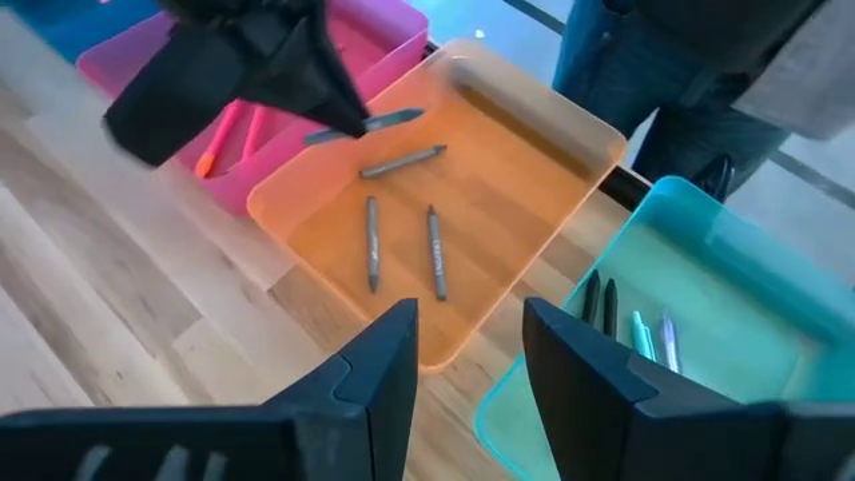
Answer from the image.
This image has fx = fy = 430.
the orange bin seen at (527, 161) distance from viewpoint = 42.4 cm
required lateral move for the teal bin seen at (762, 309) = right
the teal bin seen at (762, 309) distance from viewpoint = 36.8 cm
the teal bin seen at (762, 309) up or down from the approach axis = down
